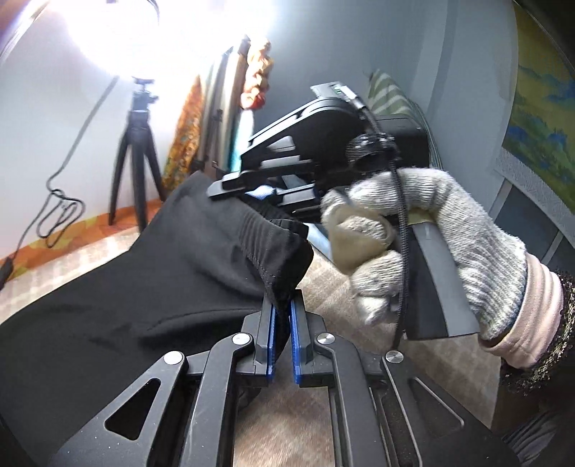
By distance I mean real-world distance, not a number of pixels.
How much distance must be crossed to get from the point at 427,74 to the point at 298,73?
0.954m

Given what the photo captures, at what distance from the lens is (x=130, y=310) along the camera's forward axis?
0.134 meters

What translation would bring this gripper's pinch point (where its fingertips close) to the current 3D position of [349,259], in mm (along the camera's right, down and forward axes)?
(34, -25, -21)

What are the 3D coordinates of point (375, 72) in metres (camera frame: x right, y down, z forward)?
(0.318, -0.585, 0.563)

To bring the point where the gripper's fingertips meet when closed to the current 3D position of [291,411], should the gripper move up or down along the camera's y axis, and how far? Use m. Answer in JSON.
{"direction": "down", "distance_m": 0.104}

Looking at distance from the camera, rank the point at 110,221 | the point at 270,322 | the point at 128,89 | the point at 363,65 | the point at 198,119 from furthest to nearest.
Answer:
the point at 363,65, the point at 198,119, the point at 110,221, the point at 128,89, the point at 270,322

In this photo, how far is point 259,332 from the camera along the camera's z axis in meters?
0.085

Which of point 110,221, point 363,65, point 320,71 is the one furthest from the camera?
point 363,65

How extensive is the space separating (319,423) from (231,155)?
365mm

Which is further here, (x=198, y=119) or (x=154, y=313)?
(x=198, y=119)

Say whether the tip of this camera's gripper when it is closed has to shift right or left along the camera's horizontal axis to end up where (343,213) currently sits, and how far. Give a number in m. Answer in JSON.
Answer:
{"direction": "right", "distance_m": 0.031}

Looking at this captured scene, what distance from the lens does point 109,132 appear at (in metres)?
0.214

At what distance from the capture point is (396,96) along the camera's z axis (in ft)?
1.821

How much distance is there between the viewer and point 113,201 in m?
0.253

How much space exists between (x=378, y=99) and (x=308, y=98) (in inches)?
12.12

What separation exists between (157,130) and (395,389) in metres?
0.395

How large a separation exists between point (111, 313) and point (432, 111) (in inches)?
56.89

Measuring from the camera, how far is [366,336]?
21.4 cm

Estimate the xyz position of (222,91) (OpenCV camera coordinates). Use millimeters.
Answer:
(-97, -233, 283)

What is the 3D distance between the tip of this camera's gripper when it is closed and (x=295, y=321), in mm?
37

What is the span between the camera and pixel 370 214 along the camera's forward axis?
10.8cm

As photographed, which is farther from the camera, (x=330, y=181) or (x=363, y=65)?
(x=363, y=65)

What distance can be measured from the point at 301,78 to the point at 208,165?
30.3 centimetres

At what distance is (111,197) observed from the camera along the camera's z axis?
24.9 centimetres

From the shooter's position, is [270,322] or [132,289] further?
[132,289]

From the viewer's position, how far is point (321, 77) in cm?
44.7

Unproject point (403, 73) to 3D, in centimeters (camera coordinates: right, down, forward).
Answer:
(54.4, -75.8, 68.3)
